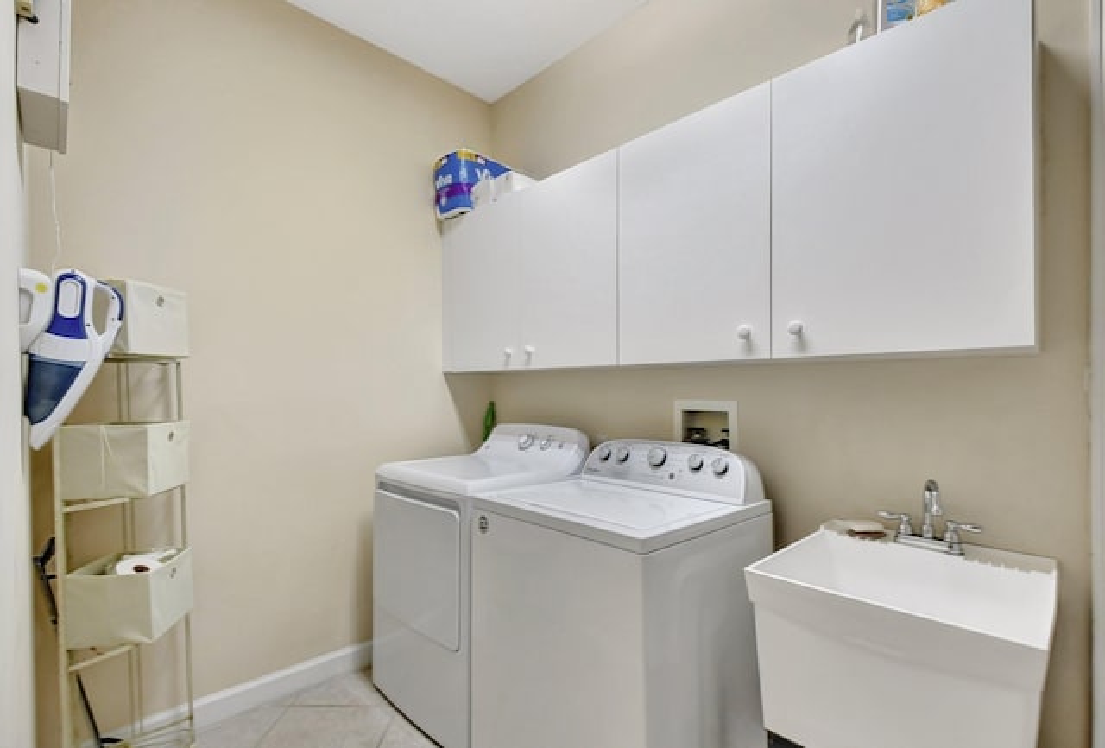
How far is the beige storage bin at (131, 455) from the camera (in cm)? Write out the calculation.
Endpoints: (60, 463), (188, 458)
Real size ~ 35.6 cm
Size in the image = sqrt((188 - 60)**2 + (463 - 458)**2) = 128 px
Focal length ~ 520 px
Distance from the camera = focal length * real size / size in the image = 520 * 35.6 / 128 = 144.6 cm
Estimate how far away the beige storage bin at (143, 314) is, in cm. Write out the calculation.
Endpoints: (110, 352), (189, 352)
Real size ~ 23.0 cm
Size in the image = 189 - 110 = 79 px
Distance from the camera = focal length * real size / size in the image = 520 * 23.0 / 79 = 151.4 cm
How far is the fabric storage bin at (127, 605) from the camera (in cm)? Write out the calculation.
Endpoints: (62, 599), (194, 599)
Real size ~ 36.2 cm
Size in the image = 194 - 62 = 132 px
Distance from the camera = focal length * real size / size in the image = 520 * 36.2 / 132 = 142.6 cm
